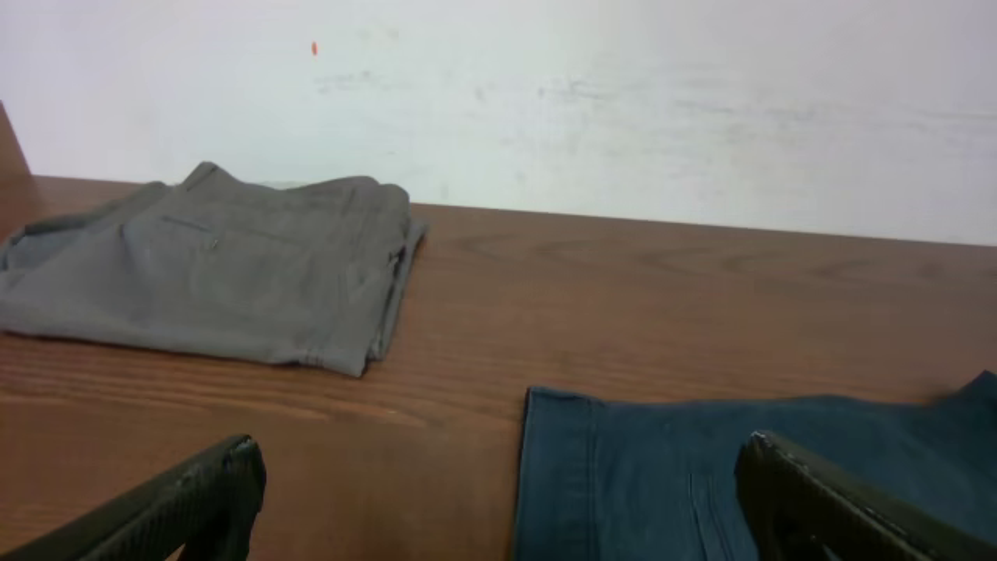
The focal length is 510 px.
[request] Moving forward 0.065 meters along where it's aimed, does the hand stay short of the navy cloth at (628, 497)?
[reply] Yes.
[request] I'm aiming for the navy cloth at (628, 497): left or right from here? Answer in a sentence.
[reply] To reach the navy cloth at (628, 497), the hand has to go right.
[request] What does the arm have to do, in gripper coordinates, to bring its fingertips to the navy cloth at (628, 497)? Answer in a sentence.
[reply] In the end effector's own frame, reaching the navy cloth at (628, 497) takes a move of 0.071 meters right, 0.160 meters down and 0.129 meters forward.
